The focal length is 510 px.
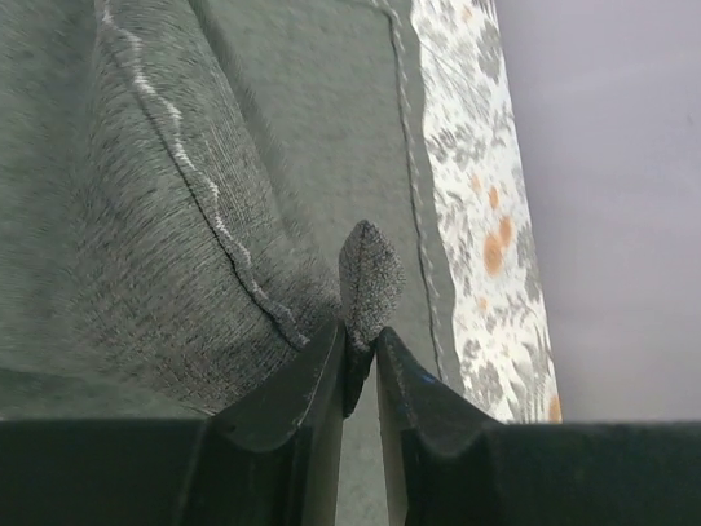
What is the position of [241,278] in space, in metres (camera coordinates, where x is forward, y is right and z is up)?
(0.160, -0.034, -0.005)

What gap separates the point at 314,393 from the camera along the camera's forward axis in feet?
0.299

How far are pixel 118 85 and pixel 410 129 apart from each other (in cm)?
24.6

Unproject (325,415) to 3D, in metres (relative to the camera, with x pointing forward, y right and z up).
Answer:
(0.090, -0.004, -0.027)

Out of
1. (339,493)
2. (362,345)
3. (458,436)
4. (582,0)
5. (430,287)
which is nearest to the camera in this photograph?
(458,436)

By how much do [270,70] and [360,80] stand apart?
0.075 metres

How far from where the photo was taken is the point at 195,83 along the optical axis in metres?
0.158

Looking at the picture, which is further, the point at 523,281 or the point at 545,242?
the point at 545,242

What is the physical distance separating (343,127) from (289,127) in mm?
45

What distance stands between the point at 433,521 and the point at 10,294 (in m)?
0.155

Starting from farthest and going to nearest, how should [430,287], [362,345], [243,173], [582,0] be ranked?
1. [582,0]
2. [430,287]
3. [243,173]
4. [362,345]

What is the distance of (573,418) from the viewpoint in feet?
2.071

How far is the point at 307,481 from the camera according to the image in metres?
0.065

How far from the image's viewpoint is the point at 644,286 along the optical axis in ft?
1.779

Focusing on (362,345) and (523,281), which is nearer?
(362,345)

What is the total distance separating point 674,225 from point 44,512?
0.597m

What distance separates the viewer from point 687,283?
0.517 meters

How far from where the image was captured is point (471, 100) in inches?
17.74

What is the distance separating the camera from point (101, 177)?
0.476 feet

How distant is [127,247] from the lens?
14.7cm

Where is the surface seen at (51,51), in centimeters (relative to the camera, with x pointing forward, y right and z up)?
(17.4, -10.1, 7.2)

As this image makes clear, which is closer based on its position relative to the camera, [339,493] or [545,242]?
[339,493]

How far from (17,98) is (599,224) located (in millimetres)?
541
